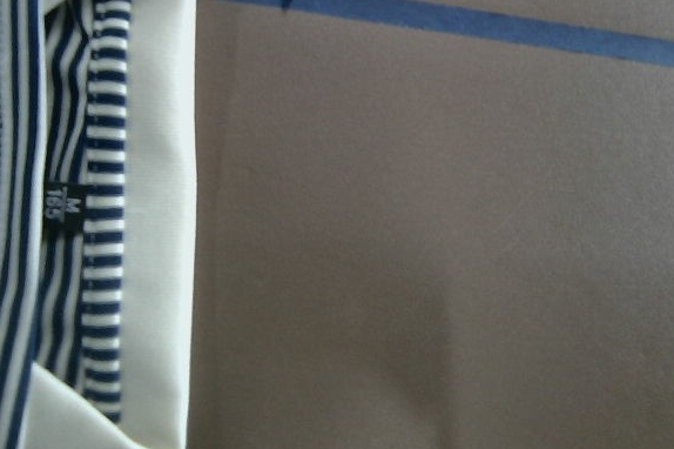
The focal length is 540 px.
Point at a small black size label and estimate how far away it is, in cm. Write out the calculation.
Location: (62, 198)
Edges: (62, 229), (65, 183)
Apparent size = sqrt((65 - 62)^2 + (229 - 183)^2) = 46 px
Physical size: about 1.3 cm
Distance = focal length * physical size / apparent size = 540 * 1.3 / 46 = 15.3 cm
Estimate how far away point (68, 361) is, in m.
0.158
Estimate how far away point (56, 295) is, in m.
0.158
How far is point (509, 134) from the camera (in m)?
0.195
